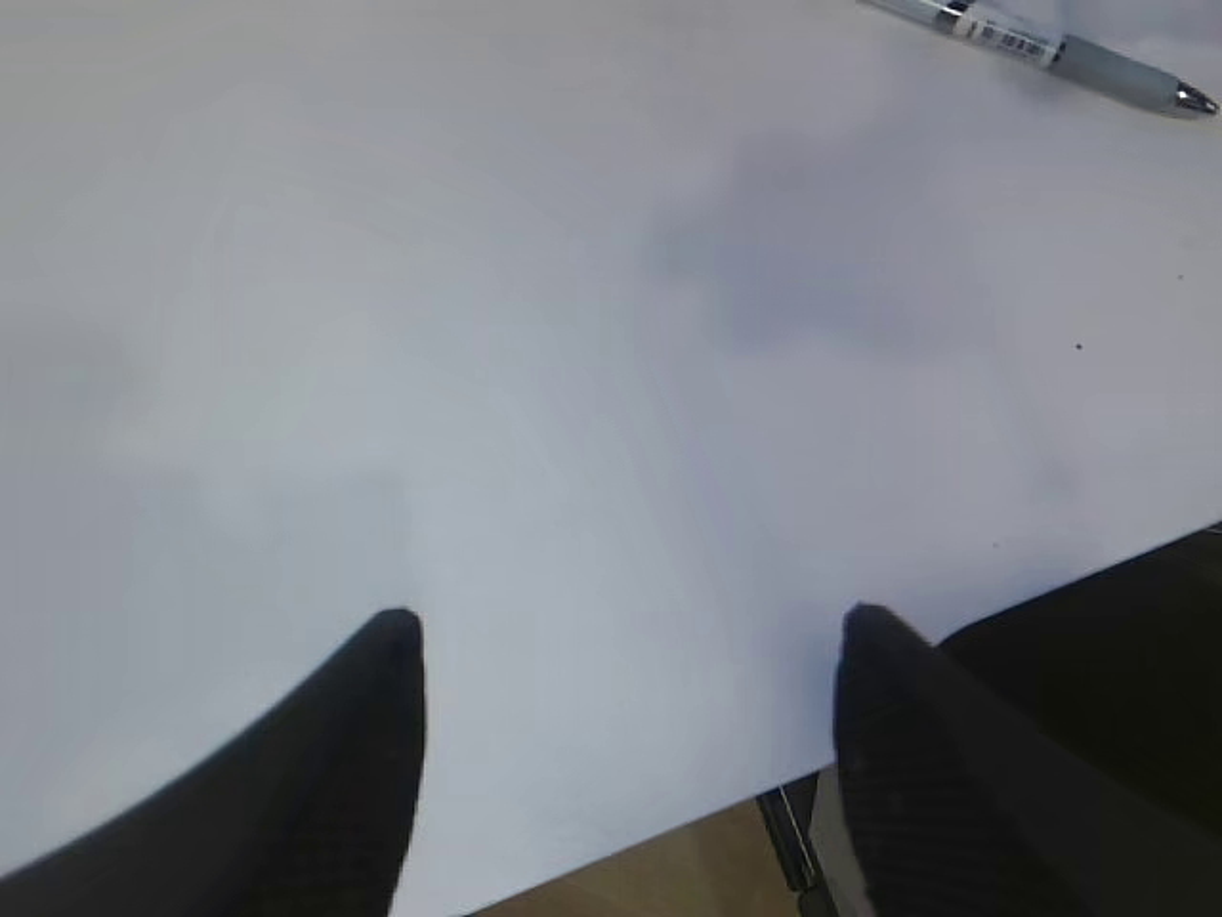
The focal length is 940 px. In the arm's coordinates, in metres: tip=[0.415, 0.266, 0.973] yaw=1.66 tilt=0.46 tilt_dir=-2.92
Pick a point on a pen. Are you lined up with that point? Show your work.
Pen: at (1072, 54)
Where the gripper would land: (659, 571)
Gap right in the image ≈ 0.134 m
Gap up in the image ≈ 0.172 m
Image right, in the arm's axes = (cos(yaw), sin(yaw)) = (cos(1.66), sin(1.66)) = (-0.089, 0.996)
Image up, in the arm's axes = (-sin(yaw), cos(yaw)) = (-0.996, -0.089)
Move = gap right × image right + gap up × image up = 0.134 × (-0.089, 0.996) + 0.172 × (-0.996, -0.089) = (-0.183, 0.118) m
Goal = tip + move = (0.415, 0.266) + (-0.183, 0.118) = (0.232, 0.384) m
Distance to move = √((-0.183)² + 0.118²) = 0.218 m
Lined up (within 0.02 m)? 0.218 ≥ 0.02, so no
